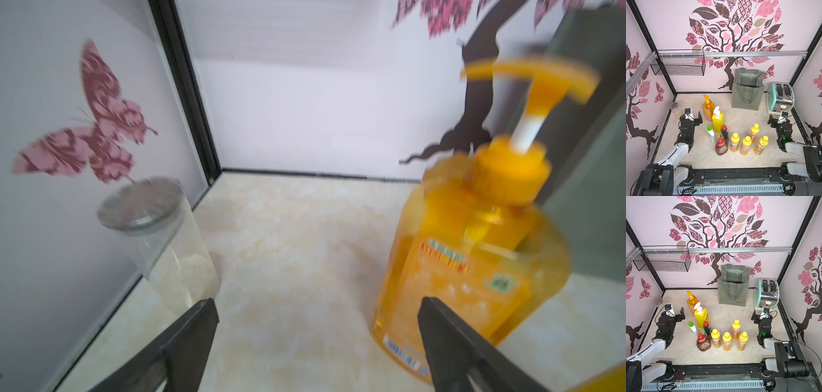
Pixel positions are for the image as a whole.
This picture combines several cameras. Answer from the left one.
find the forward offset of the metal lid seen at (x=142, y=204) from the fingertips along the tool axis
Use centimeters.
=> Approx. 10.9 cm.
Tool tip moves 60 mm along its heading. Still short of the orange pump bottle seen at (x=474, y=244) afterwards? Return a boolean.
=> False
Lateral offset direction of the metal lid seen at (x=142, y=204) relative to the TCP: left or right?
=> Left.
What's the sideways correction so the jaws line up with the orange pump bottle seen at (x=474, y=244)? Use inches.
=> Right 3.6 in.
